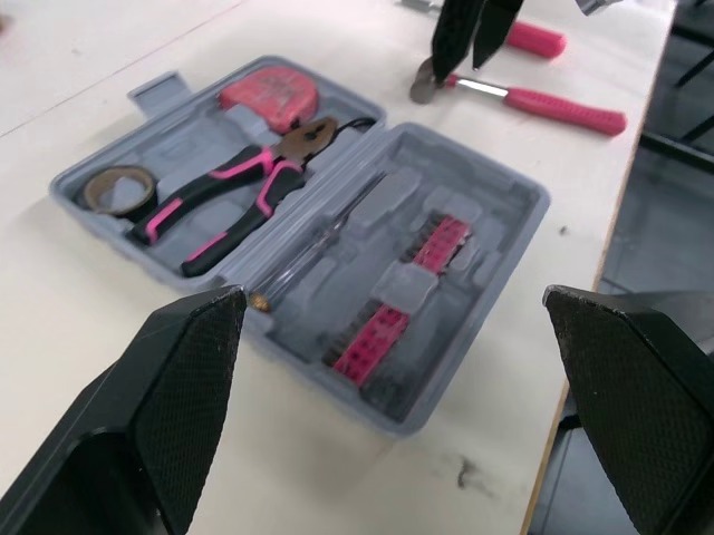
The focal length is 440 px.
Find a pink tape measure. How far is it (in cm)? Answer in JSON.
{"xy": [279, 94], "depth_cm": 31.6}
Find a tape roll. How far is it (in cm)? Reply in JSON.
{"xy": [105, 183], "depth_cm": 26.3}
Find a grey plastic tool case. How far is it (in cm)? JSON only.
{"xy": [190, 136], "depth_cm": 29.4}
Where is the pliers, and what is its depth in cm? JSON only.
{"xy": [279, 164], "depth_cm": 27.9}
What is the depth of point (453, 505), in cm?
19.2
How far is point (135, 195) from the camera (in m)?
0.26
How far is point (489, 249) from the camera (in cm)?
26.5
